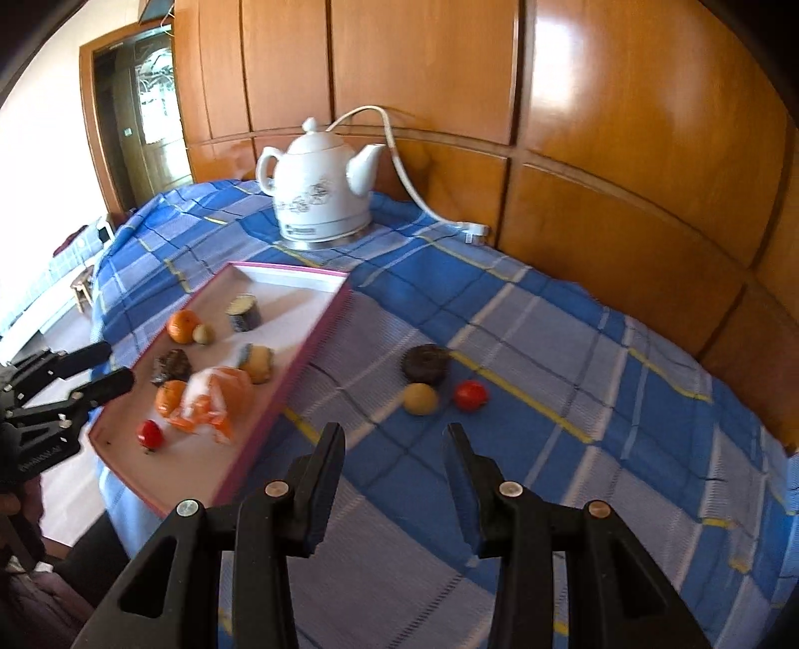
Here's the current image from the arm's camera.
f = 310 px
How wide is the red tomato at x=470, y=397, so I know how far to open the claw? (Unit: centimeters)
2.7 centimeters.
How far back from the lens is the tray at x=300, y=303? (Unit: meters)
0.346 meters.
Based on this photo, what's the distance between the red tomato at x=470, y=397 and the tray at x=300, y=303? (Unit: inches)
8.6 inches.
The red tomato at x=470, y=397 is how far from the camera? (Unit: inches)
9.8 inches.
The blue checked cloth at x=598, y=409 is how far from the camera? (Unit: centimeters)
25.1 centimeters.
